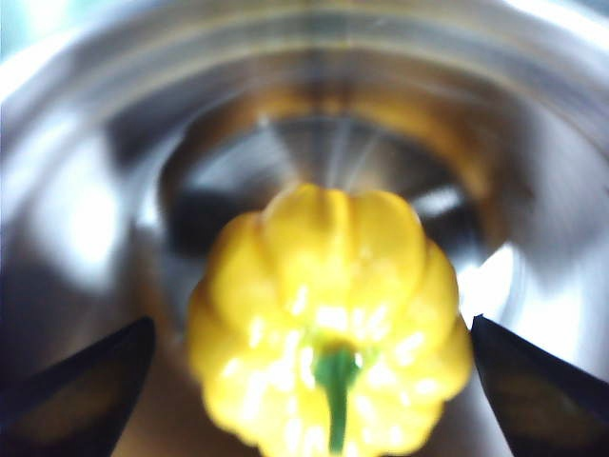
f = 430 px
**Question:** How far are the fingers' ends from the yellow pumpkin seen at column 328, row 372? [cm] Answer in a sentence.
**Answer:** From the end effector fingertips to the yellow pumpkin seen at column 328, row 372 it is 2.6 cm.

